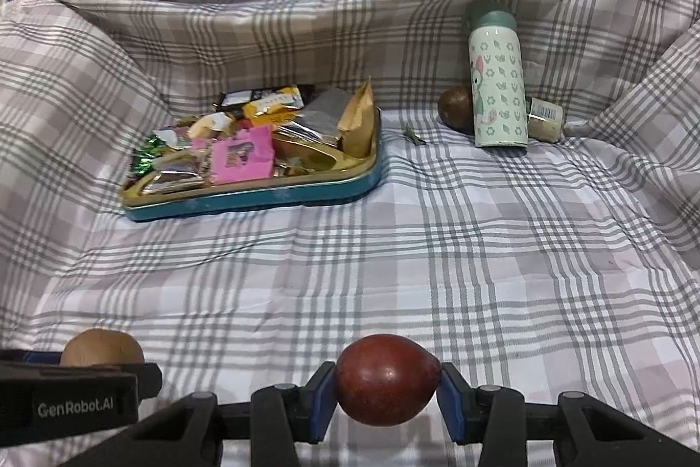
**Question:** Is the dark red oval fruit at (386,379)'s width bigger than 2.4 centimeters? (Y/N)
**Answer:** Y

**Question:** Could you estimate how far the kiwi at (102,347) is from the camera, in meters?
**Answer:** around 0.153 meters

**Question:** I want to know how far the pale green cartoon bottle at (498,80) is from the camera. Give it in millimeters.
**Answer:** around 381 millimeters

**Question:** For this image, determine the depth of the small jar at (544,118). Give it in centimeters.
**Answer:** around 43.7 centimeters

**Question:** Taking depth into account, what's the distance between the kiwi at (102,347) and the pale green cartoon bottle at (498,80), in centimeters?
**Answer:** around 43.9 centimeters

